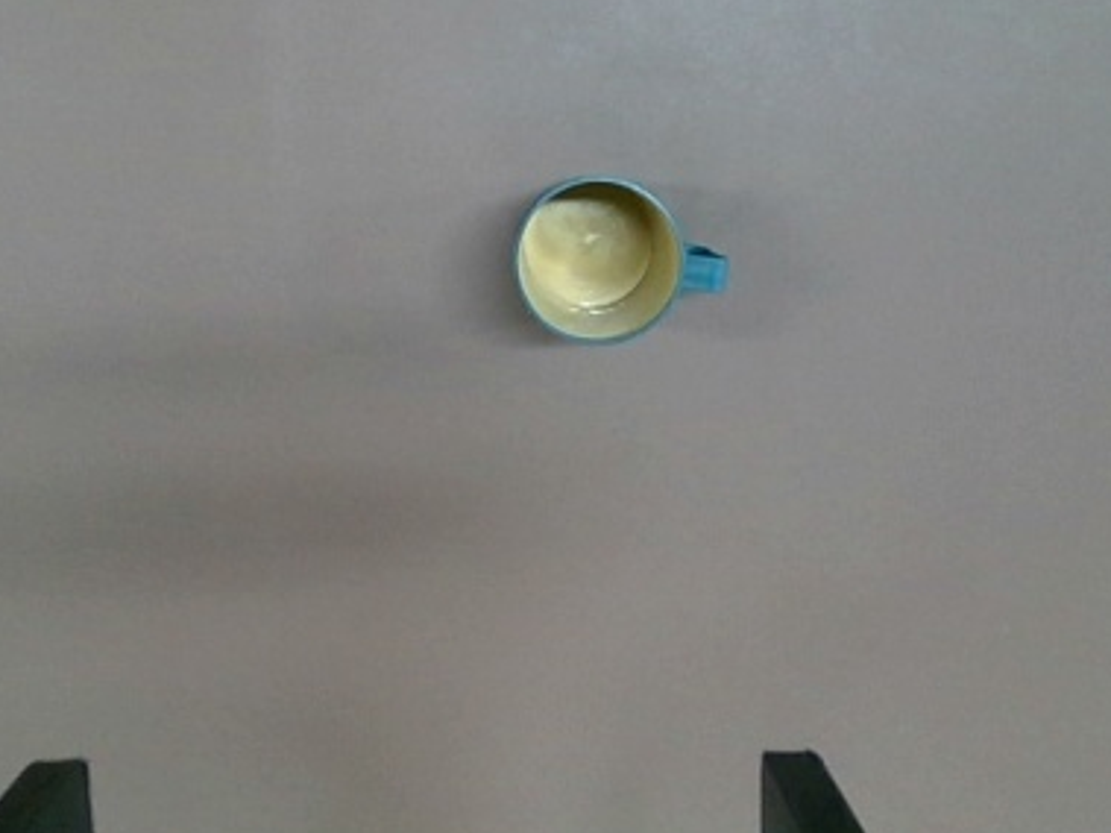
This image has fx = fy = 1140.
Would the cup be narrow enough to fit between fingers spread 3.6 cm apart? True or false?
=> false
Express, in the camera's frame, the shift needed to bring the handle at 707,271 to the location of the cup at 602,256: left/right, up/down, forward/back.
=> 5.6 cm to the left, 0.9 cm up, 1.5 cm forward
